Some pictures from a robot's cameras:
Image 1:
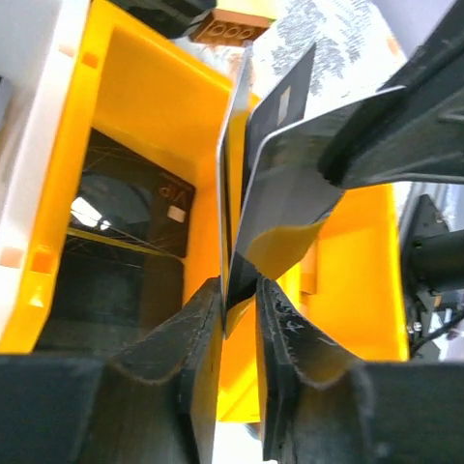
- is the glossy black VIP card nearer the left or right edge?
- Left
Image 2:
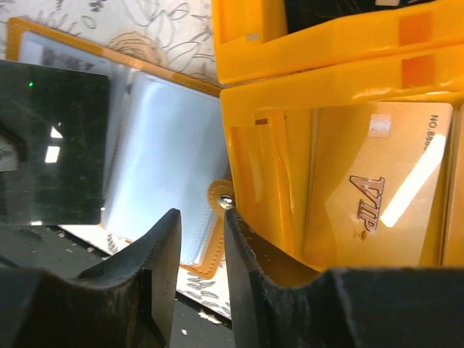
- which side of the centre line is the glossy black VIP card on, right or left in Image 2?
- Left
